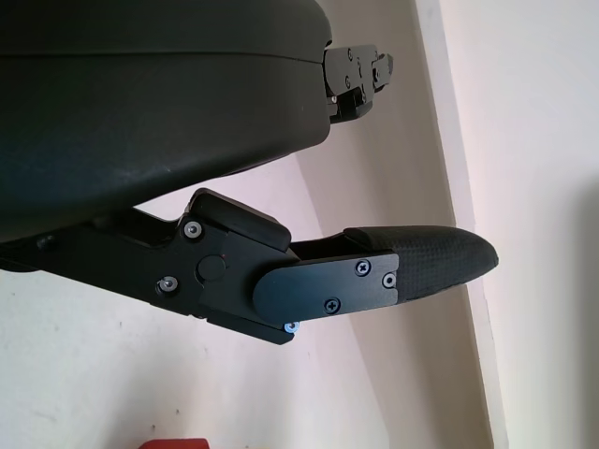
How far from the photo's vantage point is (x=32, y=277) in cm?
17.8

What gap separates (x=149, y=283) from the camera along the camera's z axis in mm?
77

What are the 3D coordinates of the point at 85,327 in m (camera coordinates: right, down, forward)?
(-0.119, 0.059, 0.203)

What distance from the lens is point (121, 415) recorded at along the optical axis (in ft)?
0.699

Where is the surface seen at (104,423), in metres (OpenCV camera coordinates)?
(-0.107, 0.112, 0.201)

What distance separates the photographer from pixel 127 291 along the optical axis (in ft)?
0.249

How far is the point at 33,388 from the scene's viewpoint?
0.554 feet

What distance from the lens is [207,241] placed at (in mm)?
80

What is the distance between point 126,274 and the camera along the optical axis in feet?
0.246

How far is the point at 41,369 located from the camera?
0.174 metres

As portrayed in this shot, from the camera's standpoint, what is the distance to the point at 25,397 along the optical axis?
0.166 metres
